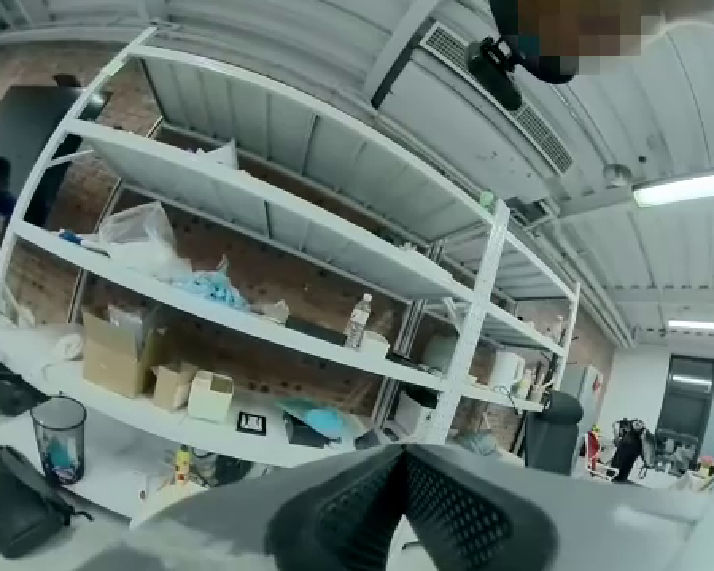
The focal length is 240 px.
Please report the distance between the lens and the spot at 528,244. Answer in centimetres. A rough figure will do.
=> approx. 198 cm
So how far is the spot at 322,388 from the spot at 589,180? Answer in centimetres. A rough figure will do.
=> approx. 253 cm
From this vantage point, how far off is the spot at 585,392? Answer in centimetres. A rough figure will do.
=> approx. 141 cm
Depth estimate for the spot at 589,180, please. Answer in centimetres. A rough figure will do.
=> approx. 135 cm
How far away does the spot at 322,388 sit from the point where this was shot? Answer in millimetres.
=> approx. 1343 mm
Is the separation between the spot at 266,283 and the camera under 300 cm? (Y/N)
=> Y
